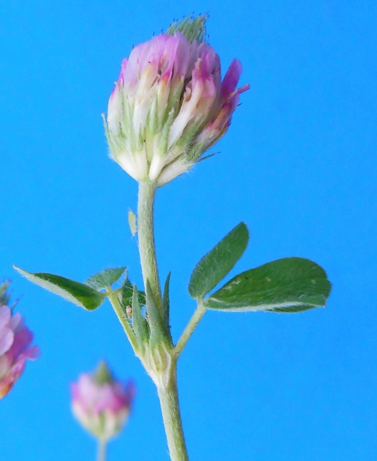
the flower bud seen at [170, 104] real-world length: 0.014 m
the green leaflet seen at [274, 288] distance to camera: 0.058 m
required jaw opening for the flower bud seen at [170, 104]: 0.009 m
